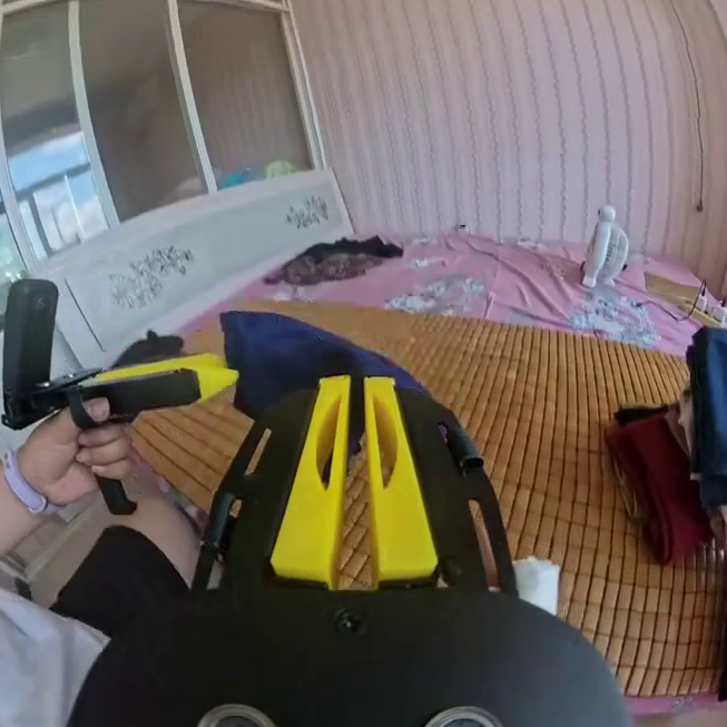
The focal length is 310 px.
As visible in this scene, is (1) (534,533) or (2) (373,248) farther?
(2) (373,248)

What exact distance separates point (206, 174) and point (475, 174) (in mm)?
1526

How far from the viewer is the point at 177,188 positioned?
1.331 meters

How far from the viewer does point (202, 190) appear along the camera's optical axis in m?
1.373

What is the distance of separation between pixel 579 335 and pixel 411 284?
692mm

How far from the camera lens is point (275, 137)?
1819 mm

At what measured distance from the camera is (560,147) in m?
1.309

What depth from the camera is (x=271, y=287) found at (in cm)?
152.3

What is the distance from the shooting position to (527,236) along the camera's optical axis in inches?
66.81

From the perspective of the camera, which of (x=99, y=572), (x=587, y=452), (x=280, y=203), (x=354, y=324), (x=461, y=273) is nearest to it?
(x=99, y=572)

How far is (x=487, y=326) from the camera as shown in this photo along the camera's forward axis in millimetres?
884

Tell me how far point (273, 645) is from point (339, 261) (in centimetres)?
156.2

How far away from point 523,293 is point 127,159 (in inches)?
74.45

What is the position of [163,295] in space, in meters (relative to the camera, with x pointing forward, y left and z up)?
(1.198, 0.882, 0.311)

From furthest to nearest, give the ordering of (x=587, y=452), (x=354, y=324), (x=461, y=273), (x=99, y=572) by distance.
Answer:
1. (x=461, y=273)
2. (x=354, y=324)
3. (x=587, y=452)
4. (x=99, y=572)

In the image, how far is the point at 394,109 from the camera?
1.614 meters

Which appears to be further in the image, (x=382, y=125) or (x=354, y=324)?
(x=382, y=125)

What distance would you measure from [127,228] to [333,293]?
94.7 cm

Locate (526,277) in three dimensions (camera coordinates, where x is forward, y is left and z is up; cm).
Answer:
(115.9, -66.3, 35.4)

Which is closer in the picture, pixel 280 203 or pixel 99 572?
pixel 99 572

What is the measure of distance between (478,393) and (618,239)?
937 mm

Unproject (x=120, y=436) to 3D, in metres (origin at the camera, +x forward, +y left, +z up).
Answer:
(0.217, 0.210, -0.061)

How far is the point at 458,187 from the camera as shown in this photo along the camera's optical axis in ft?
5.722
